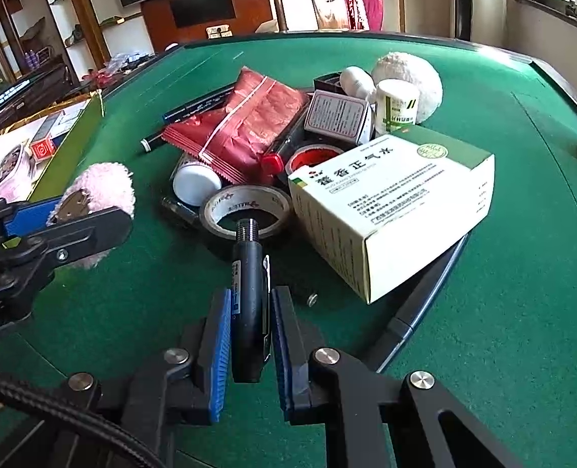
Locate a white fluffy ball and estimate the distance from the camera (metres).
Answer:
(412, 76), 0.216 metres

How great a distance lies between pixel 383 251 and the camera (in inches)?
5.09

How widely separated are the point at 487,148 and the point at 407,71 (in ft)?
0.329

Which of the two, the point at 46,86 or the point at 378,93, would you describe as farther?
the point at 46,86

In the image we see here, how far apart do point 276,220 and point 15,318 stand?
146mm

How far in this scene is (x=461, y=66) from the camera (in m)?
0.375

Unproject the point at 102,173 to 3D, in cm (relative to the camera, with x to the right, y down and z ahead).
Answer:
(-8.5, -2.8, 12.3)

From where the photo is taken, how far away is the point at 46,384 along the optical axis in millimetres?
131

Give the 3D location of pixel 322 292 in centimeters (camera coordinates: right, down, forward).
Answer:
(1.8, 3.1, 16.5)

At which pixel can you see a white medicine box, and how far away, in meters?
(390, 204), 0.133 meters

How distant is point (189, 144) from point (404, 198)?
14.2cm

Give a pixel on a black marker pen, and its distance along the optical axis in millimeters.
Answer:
[249, 290], 107 millimeters

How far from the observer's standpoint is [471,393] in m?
0.115

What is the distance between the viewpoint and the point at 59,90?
4.009ft

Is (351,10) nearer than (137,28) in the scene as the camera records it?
Yes

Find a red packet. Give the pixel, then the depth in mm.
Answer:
(253, 124), 214 mm

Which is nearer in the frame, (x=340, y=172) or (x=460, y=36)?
(x=340, y=172)

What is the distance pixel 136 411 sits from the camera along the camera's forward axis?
0.051 m

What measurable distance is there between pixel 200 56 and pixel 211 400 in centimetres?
62.2

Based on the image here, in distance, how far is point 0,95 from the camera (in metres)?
1.045

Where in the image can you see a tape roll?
(247, 210)

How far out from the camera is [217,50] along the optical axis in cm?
53.3
